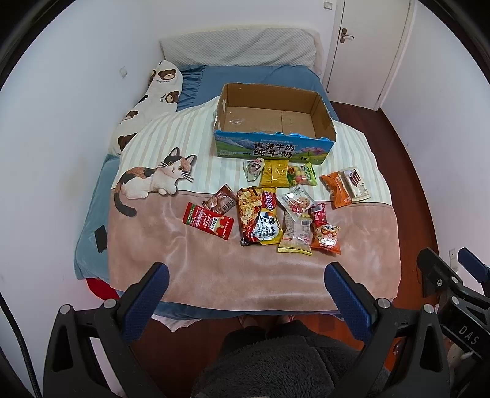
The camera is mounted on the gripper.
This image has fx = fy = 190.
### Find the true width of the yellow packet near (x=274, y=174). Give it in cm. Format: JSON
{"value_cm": 7.5}

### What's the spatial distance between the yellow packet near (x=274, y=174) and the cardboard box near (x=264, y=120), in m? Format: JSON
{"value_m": 0.243}

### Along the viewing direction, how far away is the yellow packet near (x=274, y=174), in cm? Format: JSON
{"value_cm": 55.9}

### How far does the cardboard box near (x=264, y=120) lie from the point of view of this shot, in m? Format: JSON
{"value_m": 0.649}

